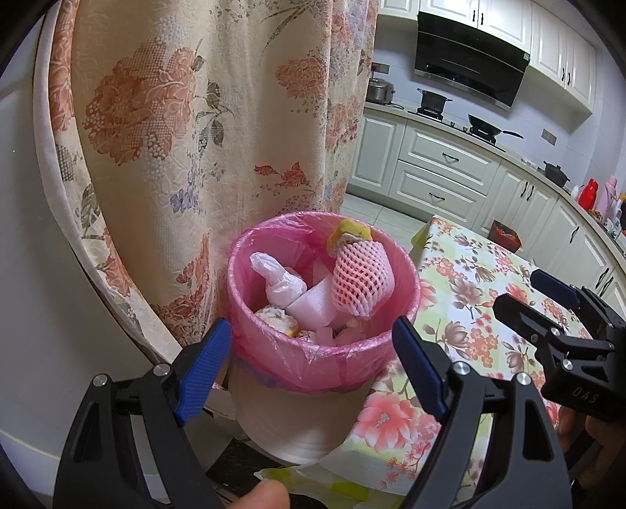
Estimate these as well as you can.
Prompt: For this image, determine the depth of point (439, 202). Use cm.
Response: 159.9 cm

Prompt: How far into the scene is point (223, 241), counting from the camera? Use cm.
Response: 31.3 cm

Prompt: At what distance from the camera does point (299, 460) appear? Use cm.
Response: 27.0 cm

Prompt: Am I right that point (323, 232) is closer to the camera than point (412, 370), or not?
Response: no

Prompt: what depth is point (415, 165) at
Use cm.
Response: 154.9 cm

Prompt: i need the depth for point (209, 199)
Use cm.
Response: 25.9 cm

